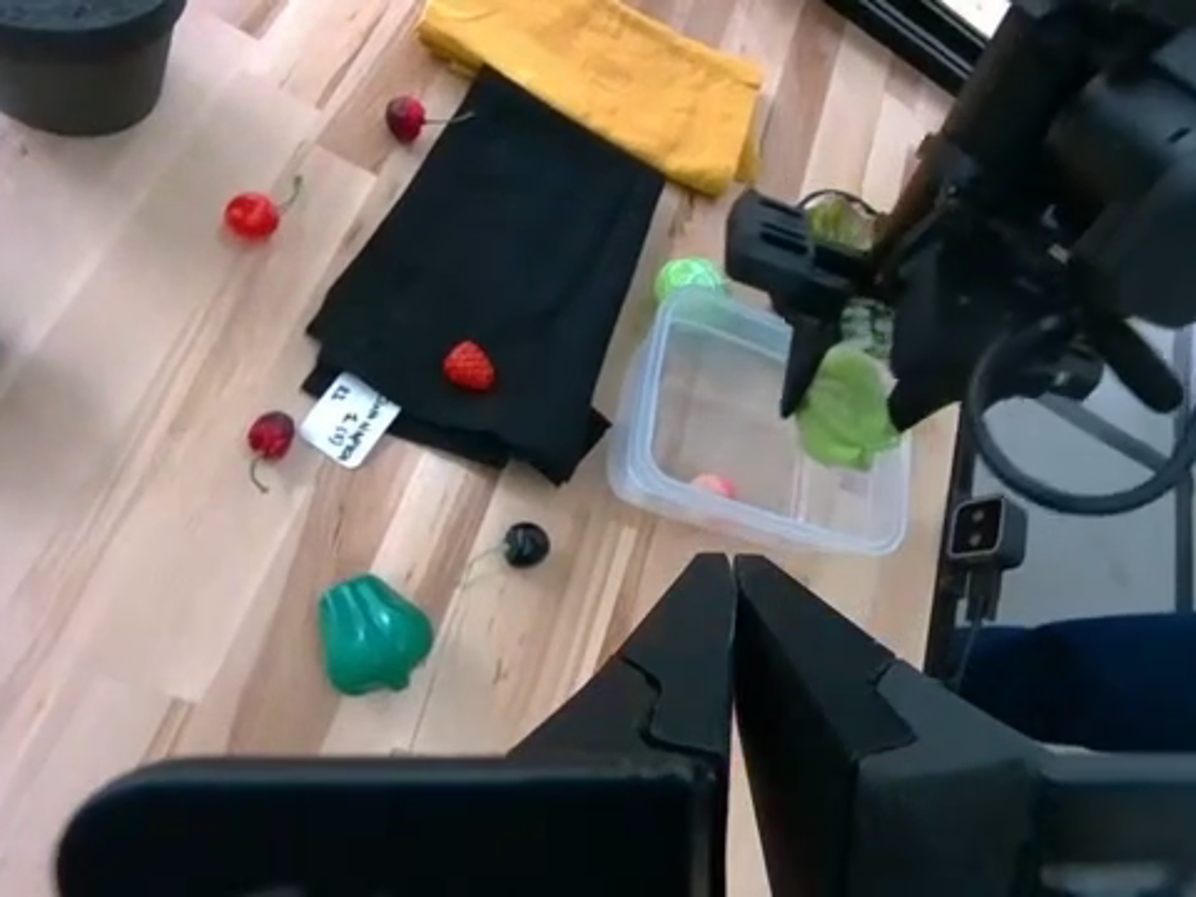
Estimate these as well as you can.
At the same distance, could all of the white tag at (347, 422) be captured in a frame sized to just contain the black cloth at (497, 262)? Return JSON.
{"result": "yes"}
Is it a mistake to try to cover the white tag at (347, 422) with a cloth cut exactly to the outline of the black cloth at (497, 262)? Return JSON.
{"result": "no"}
